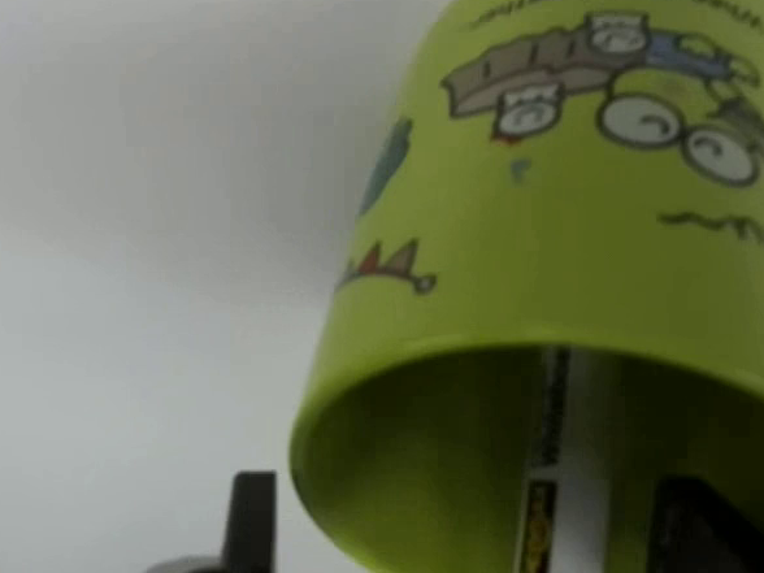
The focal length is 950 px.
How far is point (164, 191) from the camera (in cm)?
24.8
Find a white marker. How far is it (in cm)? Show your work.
Location: (573, 524)
Endpoints: (518, 536), (606, 544)
Span in the image = √((606 - 518)² + (544 - 536)²) = 88 px
Physical span ≈ 1.5 cm
Distance from the camera = focal length · physical span / span in the image = 950 · 1.5 / 88 = 16.2 cm
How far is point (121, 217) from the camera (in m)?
0.26
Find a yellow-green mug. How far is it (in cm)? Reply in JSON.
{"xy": [606, 200], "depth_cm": 12.2}
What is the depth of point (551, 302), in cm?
11.5
